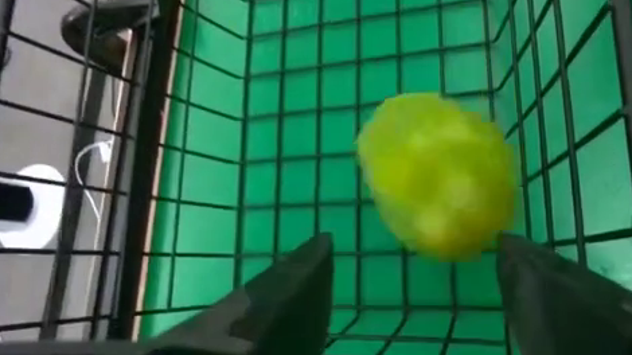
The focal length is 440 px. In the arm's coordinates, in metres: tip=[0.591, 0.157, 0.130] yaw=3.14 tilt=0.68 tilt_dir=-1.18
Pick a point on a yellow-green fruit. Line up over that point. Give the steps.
Yellow-green fruit: at (437, 159)
Spot straight below the gripper: (469, 273)
Gap right in the picture ~ 0.005 m (measured in the arm's xy plane; from this camera angle, the point appears left of the landing spot)
Gap up in the picture ~ 0.026 m
Picture right, in the arm's axes = (cos(yaw), sin(yaw)) = (cos(3.14), sin(3.14)) = (-1.000, 0.002)
Picture up, in the arm's axes = (-sin(yaw), cos(yaw)) = (-0.002, -1.000)
Move = gap right * picture right + gap up * picture up = 0.005 * (-1.000, 0.002) + 0.026 * (-0.002, -1.000) = (-0.005, -0.026) m
New position = tip + move = (0.591, 0.157) + (-0.005, -0.026) = (0.586, 0.131) m
Distance to move = sqrt((-0.005)**2 + (-0.026)**2) = 0.026 m
Lined up to begin with (within 0.02 m)? 0.026 >= 0.02, so no
